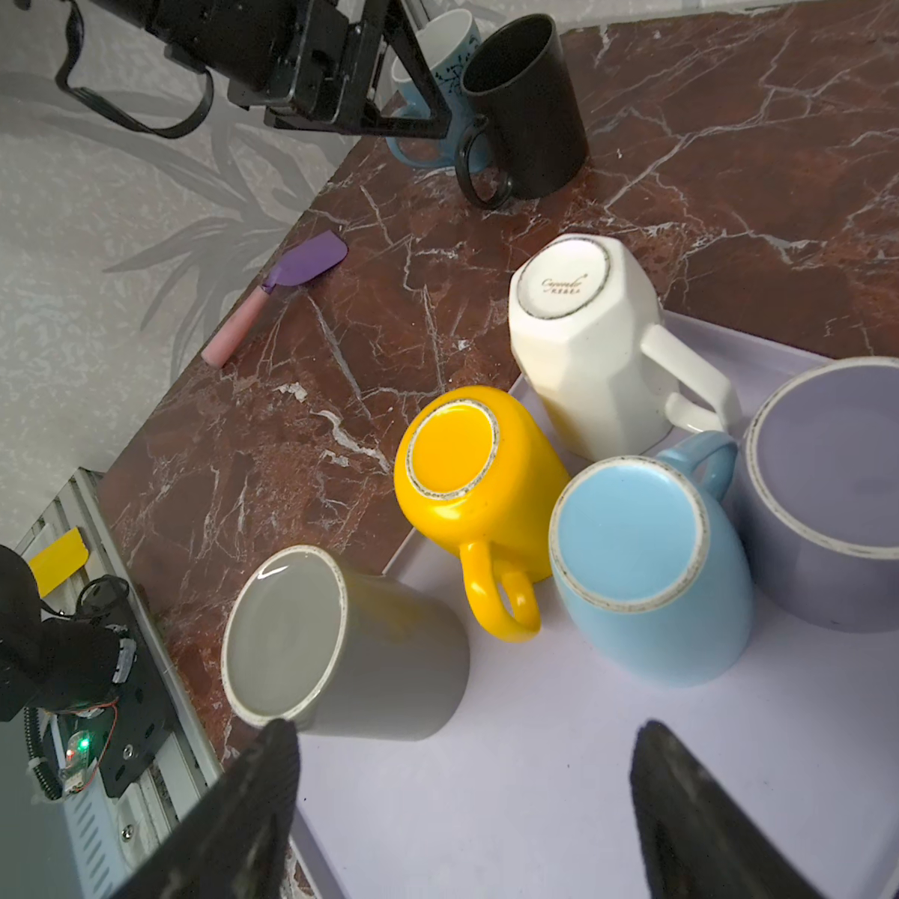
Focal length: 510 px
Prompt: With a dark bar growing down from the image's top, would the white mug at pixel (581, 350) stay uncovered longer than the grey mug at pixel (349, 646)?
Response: no

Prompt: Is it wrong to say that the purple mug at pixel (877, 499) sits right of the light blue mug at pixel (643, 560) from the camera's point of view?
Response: no

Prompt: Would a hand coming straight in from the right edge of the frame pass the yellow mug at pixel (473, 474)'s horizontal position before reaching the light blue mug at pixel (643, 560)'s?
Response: no

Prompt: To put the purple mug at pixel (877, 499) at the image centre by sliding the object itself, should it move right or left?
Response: left

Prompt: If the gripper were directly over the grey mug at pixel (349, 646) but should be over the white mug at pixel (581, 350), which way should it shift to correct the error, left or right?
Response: right

